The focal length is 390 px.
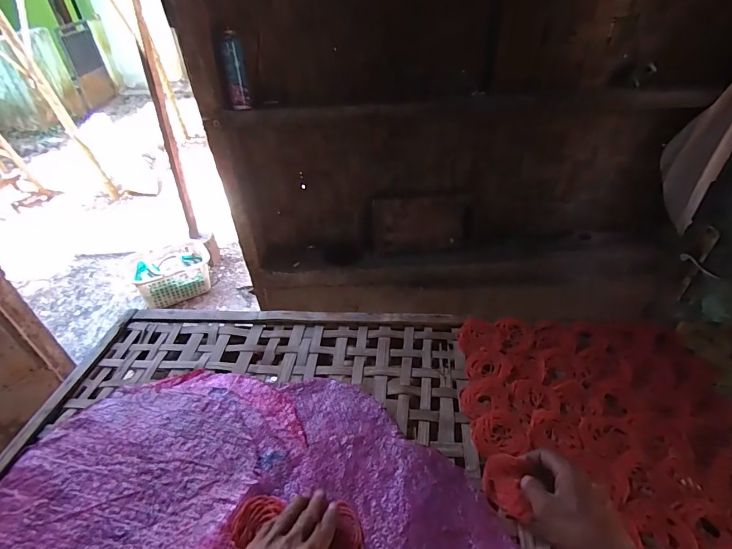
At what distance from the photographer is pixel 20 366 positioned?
3.765 ft

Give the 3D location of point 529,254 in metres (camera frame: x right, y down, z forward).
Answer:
(0.429, -0.054, 1.033)

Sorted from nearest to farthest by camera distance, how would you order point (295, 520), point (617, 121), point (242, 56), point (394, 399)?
point (295, 520)
point (394, 399)
point (242, 56)
point (617, 121)

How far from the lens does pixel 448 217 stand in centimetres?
101.6

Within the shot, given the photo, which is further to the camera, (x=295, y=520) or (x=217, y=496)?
(x=217, y=496)

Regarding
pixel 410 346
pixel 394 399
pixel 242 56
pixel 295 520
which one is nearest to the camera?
pixel 295 520

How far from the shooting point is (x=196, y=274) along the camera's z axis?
2.18m

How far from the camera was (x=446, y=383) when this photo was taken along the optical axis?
59.4 cm

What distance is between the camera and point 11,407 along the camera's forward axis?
45.12 inches

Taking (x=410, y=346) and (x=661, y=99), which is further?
(x=661, y=99)

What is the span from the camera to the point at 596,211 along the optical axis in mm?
1018

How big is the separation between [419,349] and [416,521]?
0.850 ft

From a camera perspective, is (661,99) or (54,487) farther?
(661,99)

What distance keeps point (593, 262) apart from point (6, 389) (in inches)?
65.70

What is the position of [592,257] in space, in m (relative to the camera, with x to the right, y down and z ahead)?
(0.590, -0.044, 1.022)

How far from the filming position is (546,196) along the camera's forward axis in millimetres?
984

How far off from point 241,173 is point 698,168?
39.94 inches

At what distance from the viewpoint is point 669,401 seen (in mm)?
547

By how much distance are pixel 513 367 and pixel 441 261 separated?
0.50 meters

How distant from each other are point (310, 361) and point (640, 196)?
0.89 m

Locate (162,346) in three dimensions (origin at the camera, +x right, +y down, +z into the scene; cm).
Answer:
(-35.5, 12.6, 68.5)

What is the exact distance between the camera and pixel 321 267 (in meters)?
1.07

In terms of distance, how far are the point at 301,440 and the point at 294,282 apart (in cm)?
58.4
